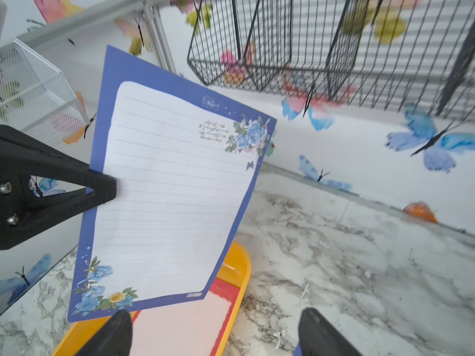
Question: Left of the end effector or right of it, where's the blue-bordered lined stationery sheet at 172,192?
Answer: left

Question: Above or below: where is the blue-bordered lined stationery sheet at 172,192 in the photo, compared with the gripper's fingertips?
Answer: above

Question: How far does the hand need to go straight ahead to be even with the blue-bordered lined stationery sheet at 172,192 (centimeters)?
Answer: 9.5

